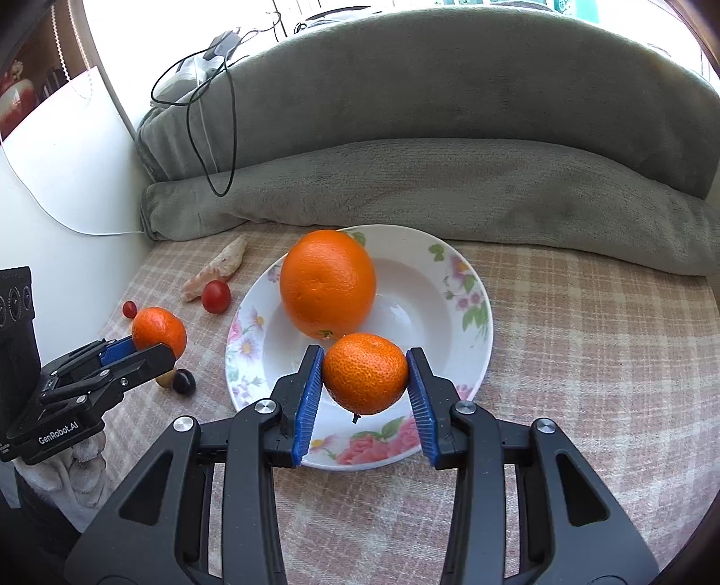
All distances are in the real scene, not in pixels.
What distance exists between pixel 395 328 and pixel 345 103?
8.17 inches

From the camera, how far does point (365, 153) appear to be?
239 mm

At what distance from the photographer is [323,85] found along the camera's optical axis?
21.1cm

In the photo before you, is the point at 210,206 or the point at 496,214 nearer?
the point at 496,214

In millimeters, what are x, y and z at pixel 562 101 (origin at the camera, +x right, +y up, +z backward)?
(163, 148, -142)

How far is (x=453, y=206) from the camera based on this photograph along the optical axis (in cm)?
22.3

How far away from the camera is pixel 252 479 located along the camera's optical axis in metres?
0.049

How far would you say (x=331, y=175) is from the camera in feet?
0.812

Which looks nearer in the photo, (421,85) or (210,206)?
(421,85)

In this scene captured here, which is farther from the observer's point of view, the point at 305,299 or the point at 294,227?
the point at 294,227

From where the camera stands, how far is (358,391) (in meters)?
0.103

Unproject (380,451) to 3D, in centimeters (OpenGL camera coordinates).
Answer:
(1.0, -8.4, -12.1)

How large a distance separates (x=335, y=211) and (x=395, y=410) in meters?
0.189

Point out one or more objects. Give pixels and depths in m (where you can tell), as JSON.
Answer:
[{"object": "rolled grey blanket", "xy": [428, 189], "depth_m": 0.232}, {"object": "smaller mandarin", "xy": [366, 372], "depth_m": 0.104}, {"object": "large orange", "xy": [327, 288], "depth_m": 0.158}, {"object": "white wall", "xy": [59, 180]}]

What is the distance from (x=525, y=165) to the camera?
0.593ft

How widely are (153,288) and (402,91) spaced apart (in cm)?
40.7

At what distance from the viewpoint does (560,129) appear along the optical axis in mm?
161

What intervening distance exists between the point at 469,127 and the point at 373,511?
11.55 inches
